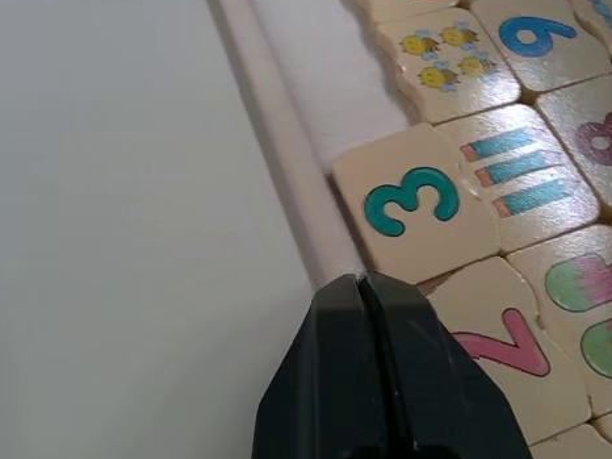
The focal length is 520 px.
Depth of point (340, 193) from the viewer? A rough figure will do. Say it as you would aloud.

Twelve centimetres.

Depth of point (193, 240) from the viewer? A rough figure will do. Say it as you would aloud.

Twelve centimetres.

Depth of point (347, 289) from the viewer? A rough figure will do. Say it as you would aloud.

Nine centimetres.

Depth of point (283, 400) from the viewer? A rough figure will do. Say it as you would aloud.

Seven centimetres.

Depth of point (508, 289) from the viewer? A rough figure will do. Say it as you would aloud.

Eleven centimetres.

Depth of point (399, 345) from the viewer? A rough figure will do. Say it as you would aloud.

Seven centimetres.

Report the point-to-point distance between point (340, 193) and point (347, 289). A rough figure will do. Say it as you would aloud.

Three centimetres.

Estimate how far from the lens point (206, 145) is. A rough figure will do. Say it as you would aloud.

Thirteen centimetres.

